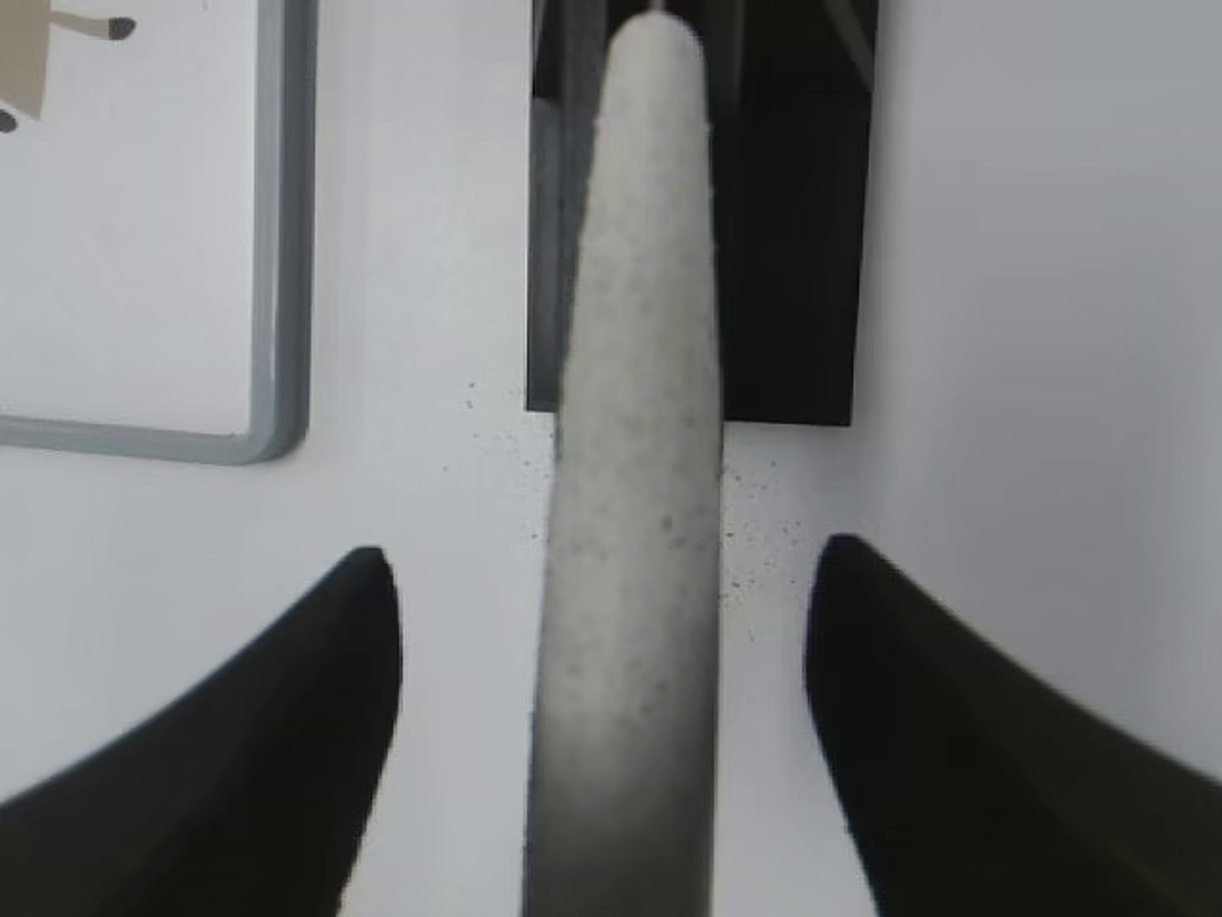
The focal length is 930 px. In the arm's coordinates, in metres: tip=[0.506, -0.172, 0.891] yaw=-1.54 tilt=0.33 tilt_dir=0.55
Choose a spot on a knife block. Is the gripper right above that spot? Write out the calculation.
Knife block: pixel (795, 213)
Where the gripper would land: (605, 619)
Offset right in the image ≈ 0.027 m
Offset up in the image ≈ 0.059 m
Image right, in the arm's axes = (cos(yaw), sin(yaw)) = (cos(-1.54), sin(-1.54)) = (0.031, -1.000)
Image up, in the arm's axes = (-sin(yaw), cos(yaw)) = (1.000, 0.031)
Move = offset right × image right + offset up × image up = 0.027 × (0.031, -1.000) + 0.059 × (1.000, 0.031) = (0.060, -0.025) m
Target = tip + move = (0.506, -0.172) + (0.060, -0.025) = (0.566, -0.197) m
Distance to move = √(0.060² + (-0.025)²) = 0.065 m
Lined up (within 0.02 m)? 0.065 ≥ 0.02, so no
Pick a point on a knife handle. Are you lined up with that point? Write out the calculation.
Knife handle: pixel (631, 497)
Where the gripper would land: (605, 619)
Offset right in the image ≈ 0.007 m
Offset up in the image ≈ 0.023 m
Image right, in the arm's axes = (cos(yaw), sin(yaw)) = (cos(-1.54), sin(-1.54)) = (0.031, -1.000)
Image up, in the arm's axes = (-sin(yaw), cos(yaw)) = (1.000, 0.031)
Move = offset right × image right + offset up × image up = 0.007 × (0.031, -1.000) + 0.023 × (1.000, 0.031) = (0.023, -0.006) m
Target = tip + move = (0.506, -0.172) + (0.023, -0.006) = (0.529, -0.178) m
Distance to move = √(0.023² + (-0.006)²) = 0.024 m
Lined up (within 0.02 m)? 0.024 ≥ 0.02, so no
